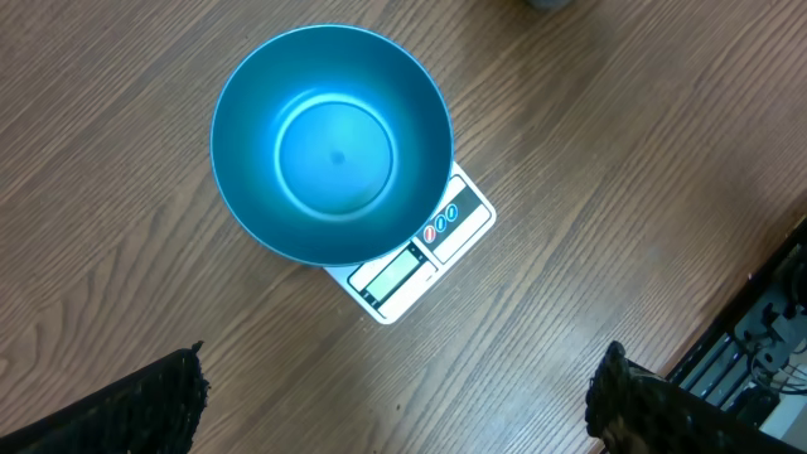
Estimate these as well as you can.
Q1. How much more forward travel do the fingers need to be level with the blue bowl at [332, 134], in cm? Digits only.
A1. 27.2

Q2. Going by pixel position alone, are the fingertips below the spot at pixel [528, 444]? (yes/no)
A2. No

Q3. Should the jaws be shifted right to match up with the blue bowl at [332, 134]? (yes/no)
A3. No

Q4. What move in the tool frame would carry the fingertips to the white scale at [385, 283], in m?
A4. left: 0.018, then down: 0.139, then forward: 0.244

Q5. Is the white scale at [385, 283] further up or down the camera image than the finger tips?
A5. Up

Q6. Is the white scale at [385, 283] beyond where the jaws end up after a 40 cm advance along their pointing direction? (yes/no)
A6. No

